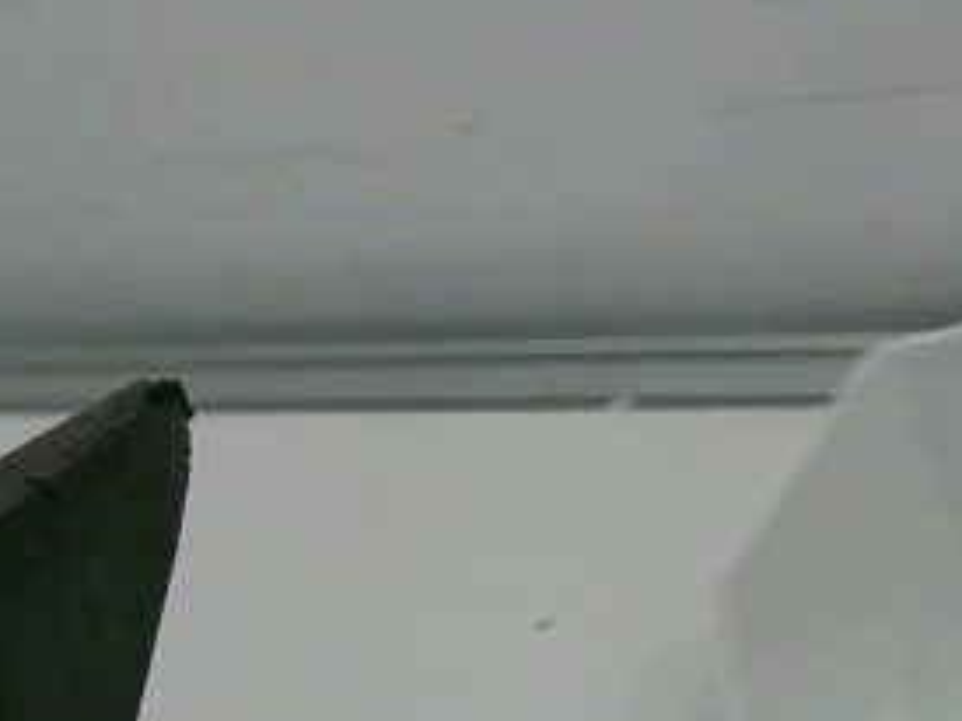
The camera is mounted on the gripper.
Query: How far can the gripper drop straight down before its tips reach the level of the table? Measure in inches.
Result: 19.2
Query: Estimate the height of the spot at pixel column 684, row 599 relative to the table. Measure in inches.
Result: 0.0
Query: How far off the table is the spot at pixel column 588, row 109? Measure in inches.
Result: 6.2
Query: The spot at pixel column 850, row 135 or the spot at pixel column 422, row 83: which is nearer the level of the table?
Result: spot at pixel column 850, row 135
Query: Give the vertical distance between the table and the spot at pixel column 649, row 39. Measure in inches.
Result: 7.9
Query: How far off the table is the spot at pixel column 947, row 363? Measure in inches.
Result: 11.0
